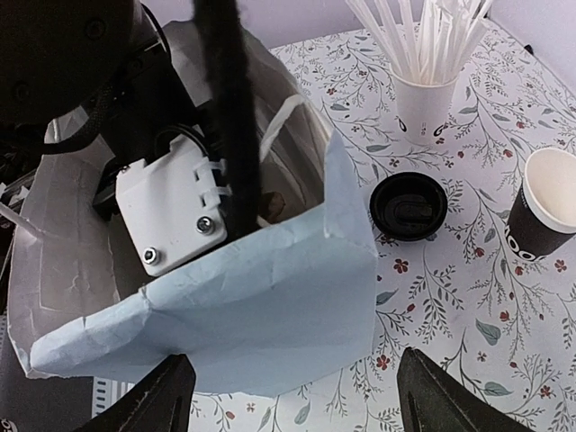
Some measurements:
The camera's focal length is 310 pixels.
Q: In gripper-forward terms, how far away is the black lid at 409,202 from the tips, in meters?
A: 0.253 meters along the approach axis.
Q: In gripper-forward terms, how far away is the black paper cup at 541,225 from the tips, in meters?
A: 0.119 meters along the approach axis.
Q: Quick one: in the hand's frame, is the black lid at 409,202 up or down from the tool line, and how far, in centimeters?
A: Move the gripper 4.7 centimeters down.
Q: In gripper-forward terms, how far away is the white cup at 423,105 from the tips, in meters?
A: 0.286 meters along the approach axis.
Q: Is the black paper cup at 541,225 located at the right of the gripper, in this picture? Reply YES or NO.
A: YES.
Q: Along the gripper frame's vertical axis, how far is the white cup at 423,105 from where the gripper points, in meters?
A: Shift 0.065 meters up.
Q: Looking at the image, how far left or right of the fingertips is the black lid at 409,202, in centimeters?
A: Roughly 14.1 centimeters to the right.
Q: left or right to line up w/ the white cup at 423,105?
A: Right, as far as I can tell.
